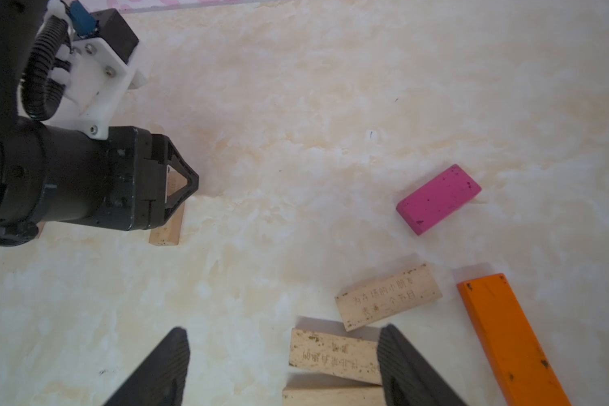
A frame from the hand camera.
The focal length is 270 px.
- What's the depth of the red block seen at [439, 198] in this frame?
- approximately 22.8 centimetres
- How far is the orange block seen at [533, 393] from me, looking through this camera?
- approximately 16.8 centimetres
